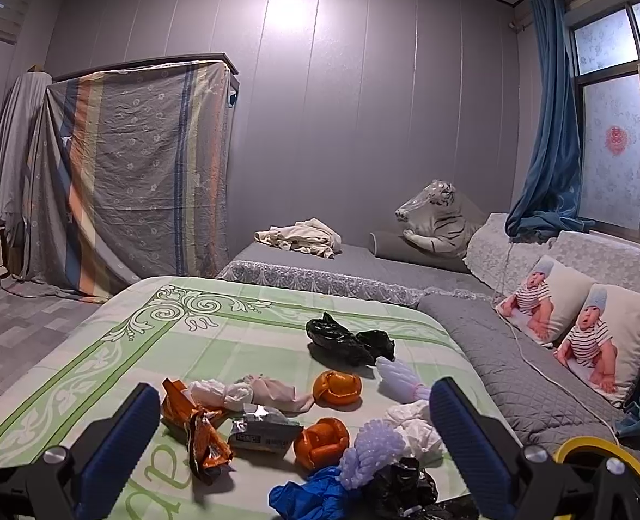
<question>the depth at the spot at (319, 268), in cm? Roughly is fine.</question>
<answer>166 cm.</answer>
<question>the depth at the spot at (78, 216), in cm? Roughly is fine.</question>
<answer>187 cm.</answer>
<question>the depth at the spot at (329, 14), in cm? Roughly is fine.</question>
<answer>214 cm.</answer>
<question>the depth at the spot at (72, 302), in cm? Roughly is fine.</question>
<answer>180 cm.</answer>
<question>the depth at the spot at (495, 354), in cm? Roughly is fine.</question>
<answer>91 cm.</answer>
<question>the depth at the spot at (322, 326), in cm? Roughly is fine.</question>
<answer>53 cm.</answer>
